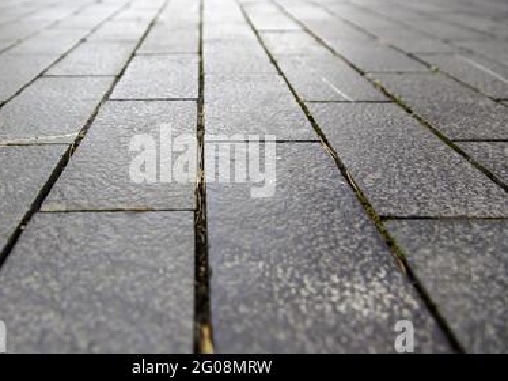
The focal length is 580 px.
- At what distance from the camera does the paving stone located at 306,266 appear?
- 90.2 centimeters.
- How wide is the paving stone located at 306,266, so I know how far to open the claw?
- 29.4 centimeters.
